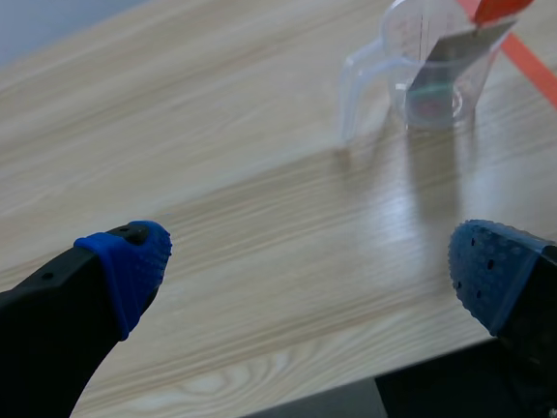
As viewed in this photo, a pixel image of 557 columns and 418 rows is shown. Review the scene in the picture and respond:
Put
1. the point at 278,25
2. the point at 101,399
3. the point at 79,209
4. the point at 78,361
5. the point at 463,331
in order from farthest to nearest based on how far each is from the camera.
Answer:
the point at 278,25, the point at 79,209, the point at 101,399, the point at 463,331, the point at 78,361

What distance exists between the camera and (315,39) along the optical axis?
1.474ft

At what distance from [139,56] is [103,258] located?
51.7 centimetres

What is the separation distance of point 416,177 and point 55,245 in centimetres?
36.9

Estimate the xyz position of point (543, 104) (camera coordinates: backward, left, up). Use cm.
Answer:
(-32.8, -23.0, 9.1)

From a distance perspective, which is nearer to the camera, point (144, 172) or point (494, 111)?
point (494, 111)

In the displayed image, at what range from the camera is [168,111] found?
0.457m

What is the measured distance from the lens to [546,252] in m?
0.080

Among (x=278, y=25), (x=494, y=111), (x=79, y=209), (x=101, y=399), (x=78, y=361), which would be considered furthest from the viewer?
(x=278, y=25)

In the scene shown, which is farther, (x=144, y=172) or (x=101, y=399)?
(x=144, y=172)

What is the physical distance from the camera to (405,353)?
264 mm

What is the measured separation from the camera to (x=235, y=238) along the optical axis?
0.347 metres

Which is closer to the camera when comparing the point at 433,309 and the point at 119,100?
the point at 433,309

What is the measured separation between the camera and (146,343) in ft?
1.045

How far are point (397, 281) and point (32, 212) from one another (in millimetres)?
404

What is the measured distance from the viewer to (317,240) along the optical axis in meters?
0.324

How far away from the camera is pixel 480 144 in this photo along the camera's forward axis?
327 mm

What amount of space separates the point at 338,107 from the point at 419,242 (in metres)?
0.164

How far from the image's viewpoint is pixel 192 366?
29.9cm

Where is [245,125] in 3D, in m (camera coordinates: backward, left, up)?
(-0.413, 0.036, 0.090)

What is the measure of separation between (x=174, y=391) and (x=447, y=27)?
374 millimetres

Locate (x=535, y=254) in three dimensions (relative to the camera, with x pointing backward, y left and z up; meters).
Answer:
(-0.081, -0.055, -0.010)
